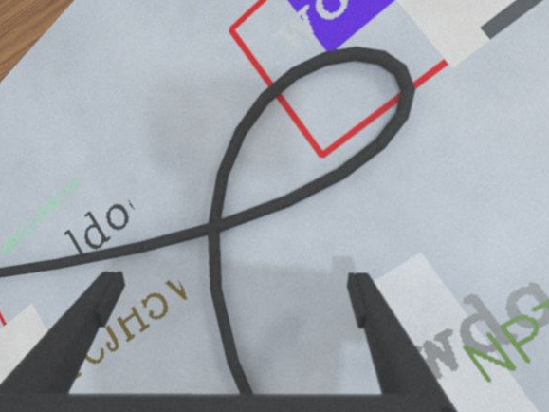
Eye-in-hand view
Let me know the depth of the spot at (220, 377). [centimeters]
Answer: 16.6 cm
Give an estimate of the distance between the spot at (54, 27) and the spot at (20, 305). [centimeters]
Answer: 14.4 cm
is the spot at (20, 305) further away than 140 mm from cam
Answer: Yes
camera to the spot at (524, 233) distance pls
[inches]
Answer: 5.2 in
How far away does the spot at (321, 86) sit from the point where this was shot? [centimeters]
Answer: 15.2 cm
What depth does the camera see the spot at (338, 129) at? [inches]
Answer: 5.9 in
